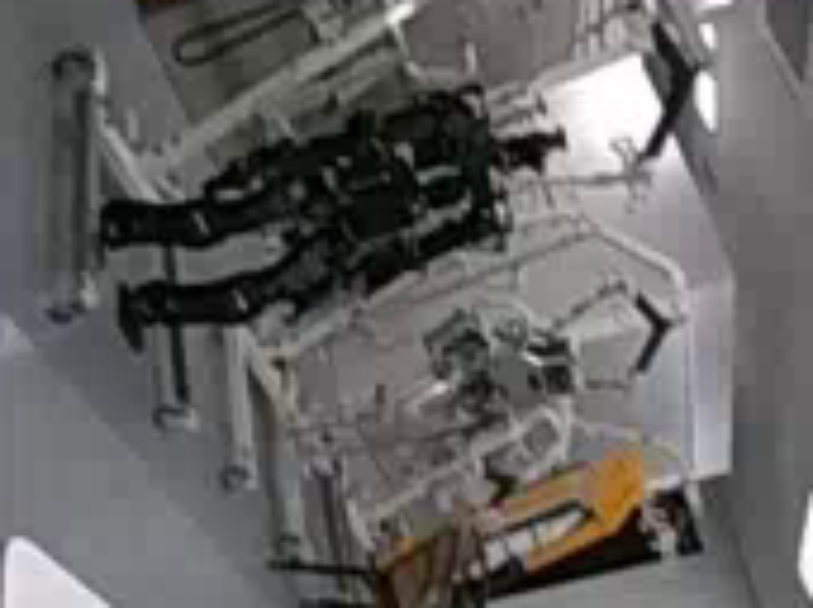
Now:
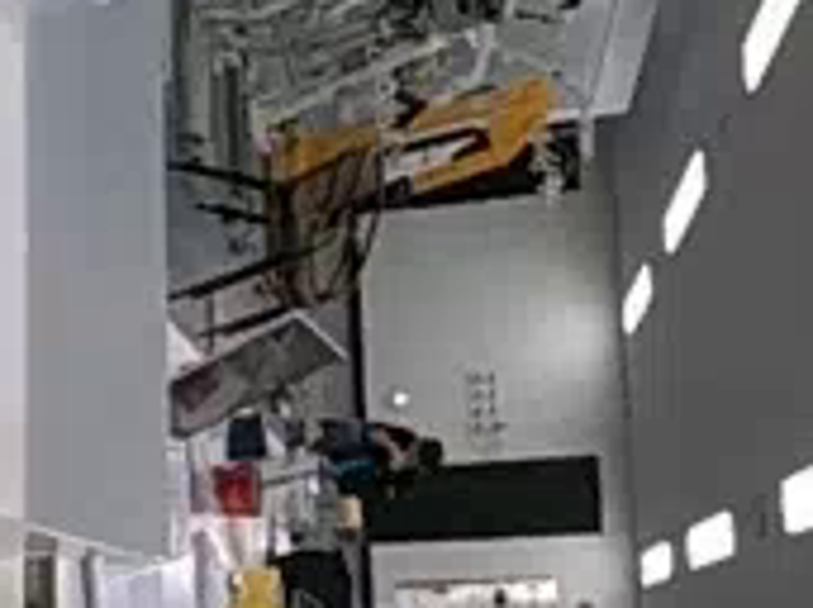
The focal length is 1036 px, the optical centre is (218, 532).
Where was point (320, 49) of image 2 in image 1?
[403, 442]
